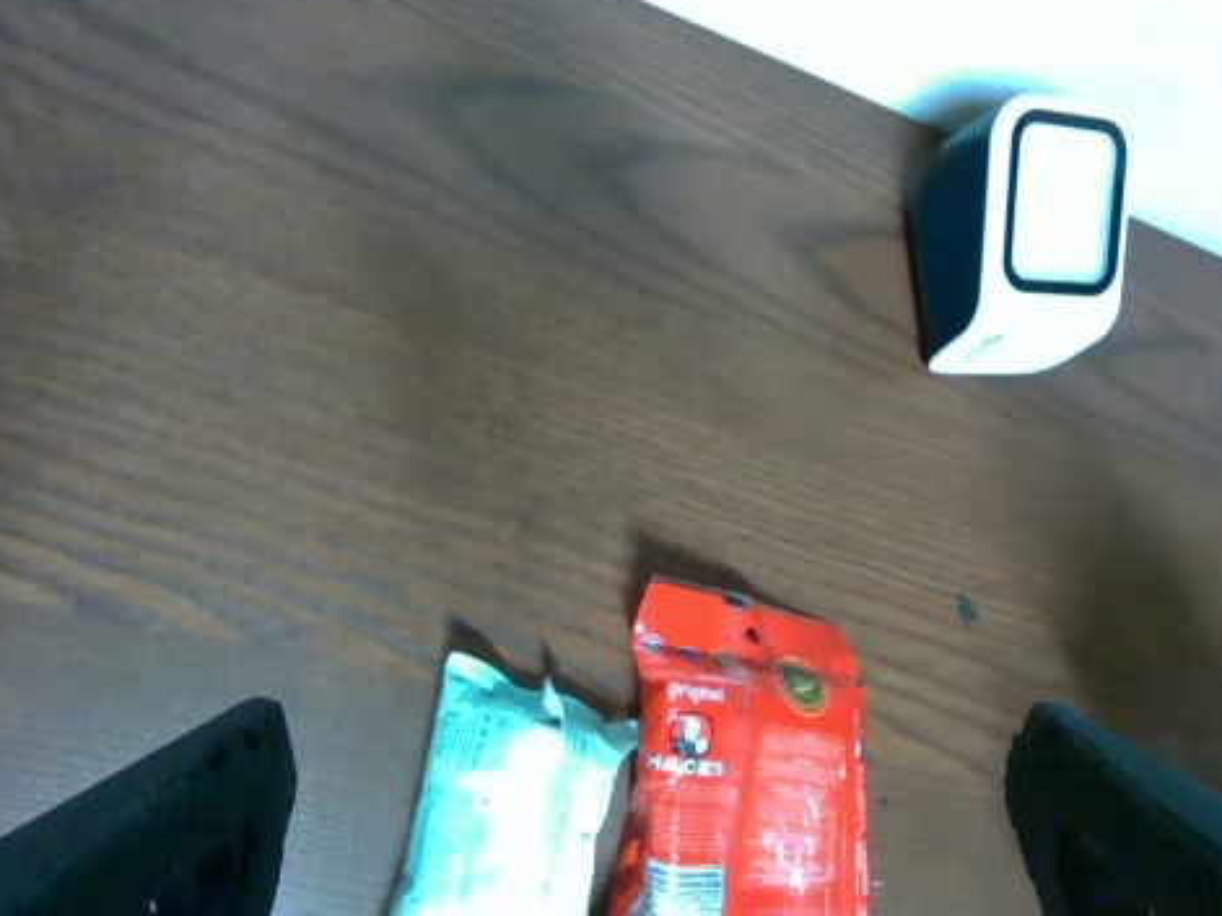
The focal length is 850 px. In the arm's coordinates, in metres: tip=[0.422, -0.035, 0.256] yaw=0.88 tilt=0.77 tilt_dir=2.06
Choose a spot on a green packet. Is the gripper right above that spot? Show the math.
Green packet: at (525, 759)
Going straight down, the gripper lands at: (407, 683)
Gap right in the picture ~ 0.043 m
Gap up in the picture ~ -0.027 m
Picture right, in the arm's axes = (cos(yaw), sin(yaw)) = (cos(0.88), sin(0.88)) = (0.637, 0.771)
Picture up, in the arm's axes = (-sin(yaw), cos(yaw)) = (-0.771, 0.637)
Move = gap right * picture right + gap up * picture up = 0.043 * (0.637, 0.771) + (-0.027) * (-0.771, 0.637) = (0.048, 0.016) m
New position = tip + move = (0.422, -0.035) + (0.048, 0.016) = (0.470, -0.019) m
Length of the move = sqrt(0.048**2 + 0.016**2) = 0.051 m
Lined up (within 0.02 m)? 0.051 >= 0.02, so no
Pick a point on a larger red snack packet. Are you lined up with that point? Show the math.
Larger red snack packet: at (745, 842)
Going straight down, the gripper lands at: (407, 683)
Gap right in the picture ~ 0.131 m
Gap up in the picture ~ -0.060 m
Picture right, in the arm's axes = (cos(yaw), sin(yaw)) = (cos(0.88), sin(0.88)) = (0.637, 0.771)
Picture up, in the arm's axes = (-sin(yaw), cos(yaw)) = (-0.771, 0.637)
Move = gap right * picture right + gap up * picture up = 0.131 * (0.637, 0.771) + (-0.060) * (-0.771, 0.637) = (0.130, 0.063) m
New position = tip + move = (0.422, -0.035) + (0.130, 0.063) = (0.552, 0.028) m
Length of the move = sqrt(0.130**2 + 0.063**2) = 0.144 m
Lined up (within 0.02 m)? 0.144 >= 0.02, so no
